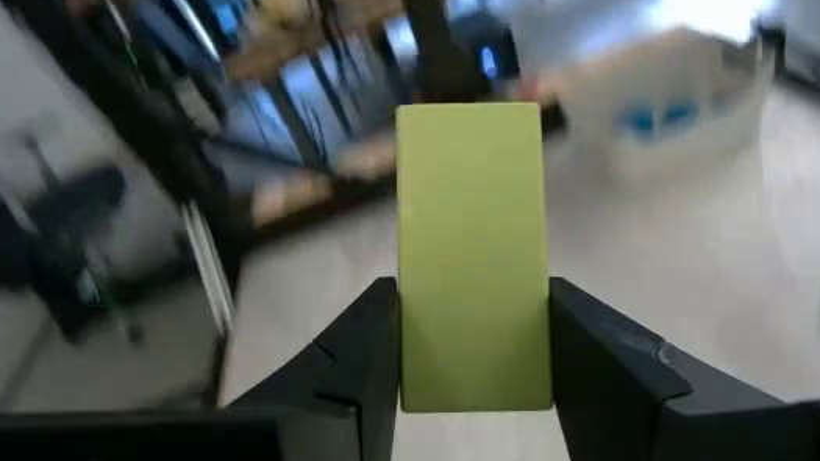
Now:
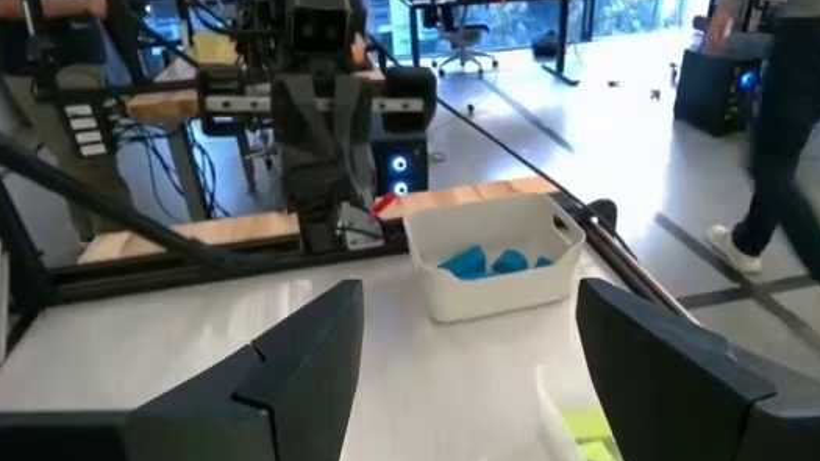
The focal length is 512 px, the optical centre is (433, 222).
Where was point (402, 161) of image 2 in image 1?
[490, 53]
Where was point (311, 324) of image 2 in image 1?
on the gripper
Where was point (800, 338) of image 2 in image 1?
out of view
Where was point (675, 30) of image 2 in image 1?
out of view
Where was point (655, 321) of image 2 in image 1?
on the gripper
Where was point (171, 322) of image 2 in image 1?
[357, 247]
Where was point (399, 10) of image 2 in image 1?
out of view
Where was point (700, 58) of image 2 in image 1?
out of view
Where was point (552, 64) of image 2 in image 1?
out of view
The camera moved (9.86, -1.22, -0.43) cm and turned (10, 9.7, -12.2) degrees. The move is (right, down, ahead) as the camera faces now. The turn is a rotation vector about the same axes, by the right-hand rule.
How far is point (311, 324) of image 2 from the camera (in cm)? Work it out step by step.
In image 1: it moves with the camera, so can't triangulate
Estimated depth ≈ 8.2 cm
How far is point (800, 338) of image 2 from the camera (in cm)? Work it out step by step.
In image 1: out of view, so can't triangulate
Estimated depth ≈ 164.9 cm
